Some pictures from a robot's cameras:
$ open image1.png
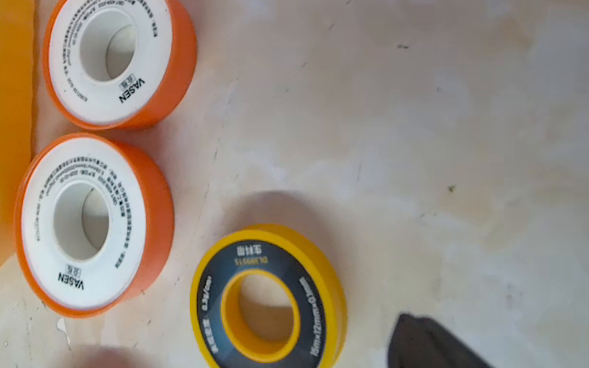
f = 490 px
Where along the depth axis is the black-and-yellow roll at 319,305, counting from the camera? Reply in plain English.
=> About 19.1cm from the camera.
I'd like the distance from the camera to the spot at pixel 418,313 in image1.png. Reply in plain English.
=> Maybe 20.0cm.
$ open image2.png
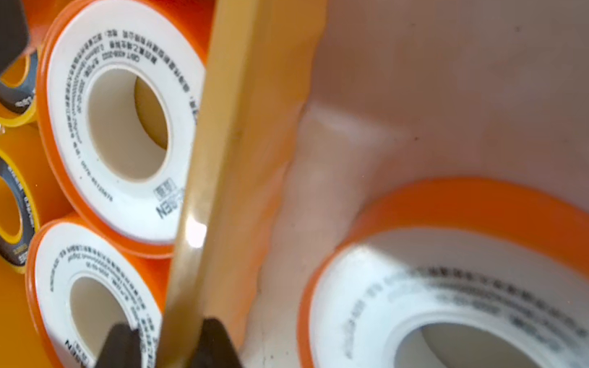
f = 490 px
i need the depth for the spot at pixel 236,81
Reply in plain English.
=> Looks like 6.8cm.
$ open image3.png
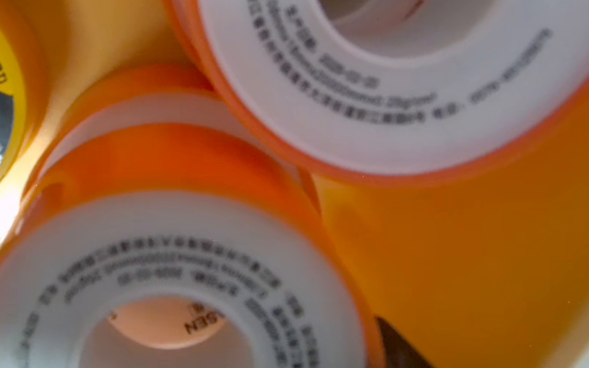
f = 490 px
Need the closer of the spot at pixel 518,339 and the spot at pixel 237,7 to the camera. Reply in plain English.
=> The spot at pixel 237,7, by the look of it.
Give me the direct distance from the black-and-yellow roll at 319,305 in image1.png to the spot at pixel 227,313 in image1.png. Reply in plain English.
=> Close to 3.5cm.
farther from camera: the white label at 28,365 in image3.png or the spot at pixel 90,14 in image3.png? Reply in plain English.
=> Looks like the spot at pixel 90,14 in image3.png.
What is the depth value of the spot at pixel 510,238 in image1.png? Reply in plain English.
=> Looks like 19.4cm.
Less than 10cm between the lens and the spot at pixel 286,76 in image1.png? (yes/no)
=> no
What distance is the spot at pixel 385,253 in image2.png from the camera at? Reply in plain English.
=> That's 11.4cm.
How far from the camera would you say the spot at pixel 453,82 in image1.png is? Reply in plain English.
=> It's 19.6cm away.
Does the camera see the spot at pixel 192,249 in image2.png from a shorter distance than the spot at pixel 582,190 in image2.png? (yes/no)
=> yes
